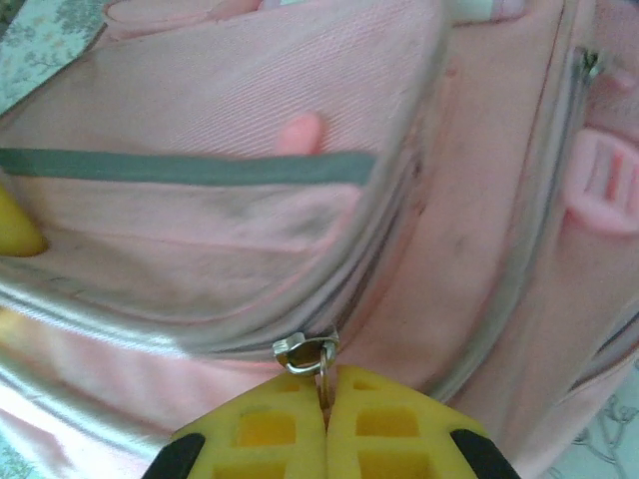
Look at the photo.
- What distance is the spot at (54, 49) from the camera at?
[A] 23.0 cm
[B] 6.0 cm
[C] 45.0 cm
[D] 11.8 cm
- [C] 45.0 cm
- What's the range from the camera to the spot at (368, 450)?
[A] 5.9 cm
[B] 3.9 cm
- [A] 5.9 cm
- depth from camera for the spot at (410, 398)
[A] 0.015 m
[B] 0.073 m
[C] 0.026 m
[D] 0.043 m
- [B] 0.073 m
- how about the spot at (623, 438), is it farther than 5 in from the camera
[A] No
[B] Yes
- [B] Yes
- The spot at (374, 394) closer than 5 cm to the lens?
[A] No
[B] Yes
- [A] No
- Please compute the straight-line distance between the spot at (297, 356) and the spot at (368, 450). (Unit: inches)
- 1.1 in
